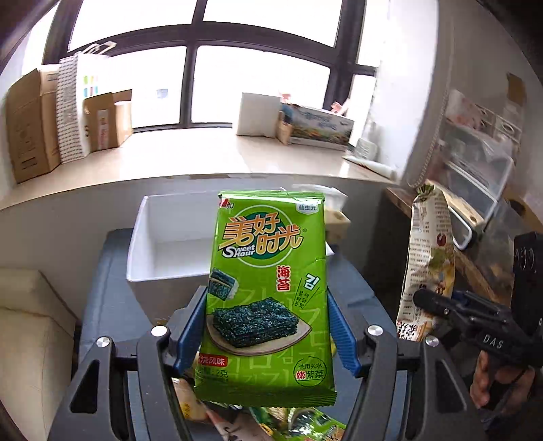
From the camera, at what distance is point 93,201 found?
35.7 cm

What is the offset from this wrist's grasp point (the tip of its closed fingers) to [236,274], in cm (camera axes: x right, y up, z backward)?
(-1.8, 1.2, 1.6)

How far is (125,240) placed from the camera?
40.9cm

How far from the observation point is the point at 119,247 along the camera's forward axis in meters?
0.388

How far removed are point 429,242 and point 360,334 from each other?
135 millimetres

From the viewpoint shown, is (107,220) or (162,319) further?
(107,220)

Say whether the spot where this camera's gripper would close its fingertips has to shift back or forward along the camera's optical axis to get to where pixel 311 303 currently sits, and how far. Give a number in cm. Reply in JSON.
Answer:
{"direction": "back", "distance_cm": 2.6}

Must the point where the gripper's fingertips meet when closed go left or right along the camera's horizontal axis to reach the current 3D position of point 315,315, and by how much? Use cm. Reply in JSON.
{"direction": "right", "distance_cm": 2.5}

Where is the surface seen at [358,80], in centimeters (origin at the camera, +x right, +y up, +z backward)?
(44.4, 75.8, -74.4)

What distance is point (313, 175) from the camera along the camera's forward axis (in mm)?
519

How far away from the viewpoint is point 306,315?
0.101 meters

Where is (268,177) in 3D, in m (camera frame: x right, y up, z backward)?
(0.002, 0.138, -0.484)

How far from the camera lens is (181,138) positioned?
64.1 cm

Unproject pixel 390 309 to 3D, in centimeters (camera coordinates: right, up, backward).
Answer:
(75.3, -46.0, -106.6)

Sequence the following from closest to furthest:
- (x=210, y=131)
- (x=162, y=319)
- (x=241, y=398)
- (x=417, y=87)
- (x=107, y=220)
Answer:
(x=241, y=398)
(x=162, y=319)
(x=107, y=220)
(x=417, y=87)
(x=210, y=131)

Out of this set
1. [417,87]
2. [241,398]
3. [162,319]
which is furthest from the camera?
[417,87]

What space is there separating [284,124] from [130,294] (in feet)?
2.341

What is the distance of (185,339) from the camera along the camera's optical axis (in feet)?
0.243

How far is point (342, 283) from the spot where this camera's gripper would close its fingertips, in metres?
0.329

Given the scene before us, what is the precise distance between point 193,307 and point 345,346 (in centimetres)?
7.6

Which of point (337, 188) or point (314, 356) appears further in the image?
point (337, 188)

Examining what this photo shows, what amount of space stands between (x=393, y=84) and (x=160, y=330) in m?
0.942

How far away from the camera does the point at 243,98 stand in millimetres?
645

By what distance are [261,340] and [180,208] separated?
35.4 cm

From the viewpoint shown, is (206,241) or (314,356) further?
(206,241)

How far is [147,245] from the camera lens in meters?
0.329

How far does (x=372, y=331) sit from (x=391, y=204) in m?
0.765
